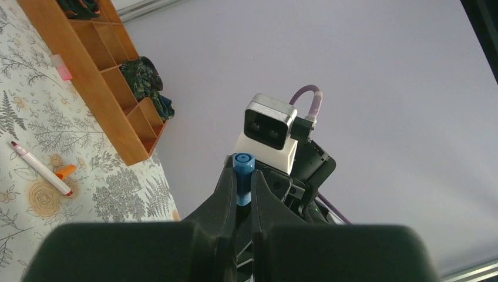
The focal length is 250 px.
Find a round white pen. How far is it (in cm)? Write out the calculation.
Pixel: (26, 155)
Edge pixels: (11, 142), (70, 194)
Size in pixels = √((70 − 11)² + (194 − 142)²) = 79 px
Real size ≈ 8.6 cm
Depth = focal length × real size / size in pixels = 250 × 8.6 / 79 = 27.2 cm
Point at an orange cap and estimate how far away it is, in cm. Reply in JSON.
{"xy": [68, 170], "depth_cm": 32.6}
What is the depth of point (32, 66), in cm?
34.4
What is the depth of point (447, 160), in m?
0.703
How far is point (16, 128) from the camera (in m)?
0.286
